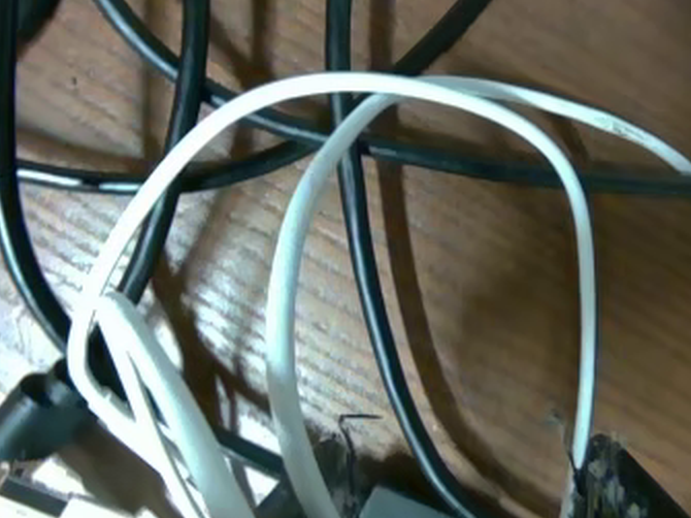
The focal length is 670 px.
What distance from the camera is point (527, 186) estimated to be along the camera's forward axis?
13.5cm

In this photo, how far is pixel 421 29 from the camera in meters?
0.134

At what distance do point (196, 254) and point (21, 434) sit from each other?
0.047 metres

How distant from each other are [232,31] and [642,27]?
0.083m

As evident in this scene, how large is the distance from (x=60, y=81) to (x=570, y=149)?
4.06 inches

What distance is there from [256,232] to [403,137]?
3.6cm

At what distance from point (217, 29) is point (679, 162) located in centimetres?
9.7

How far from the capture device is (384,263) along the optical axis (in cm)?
14.0

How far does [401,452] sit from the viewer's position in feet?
0.471

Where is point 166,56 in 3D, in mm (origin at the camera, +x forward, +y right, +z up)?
(136, -34, 39)

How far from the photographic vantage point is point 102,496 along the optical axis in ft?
0.501

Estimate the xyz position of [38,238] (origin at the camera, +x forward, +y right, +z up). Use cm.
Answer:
(14.8, -6.1, 0.4)

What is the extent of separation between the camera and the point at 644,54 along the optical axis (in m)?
0.129

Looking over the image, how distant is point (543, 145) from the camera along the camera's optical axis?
0.126m

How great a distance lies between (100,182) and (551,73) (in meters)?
0.093

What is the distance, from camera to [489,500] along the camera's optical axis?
142mm

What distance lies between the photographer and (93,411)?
141 millimetres

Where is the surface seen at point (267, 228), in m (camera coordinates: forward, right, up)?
(0.142, -0.015, 0.006)
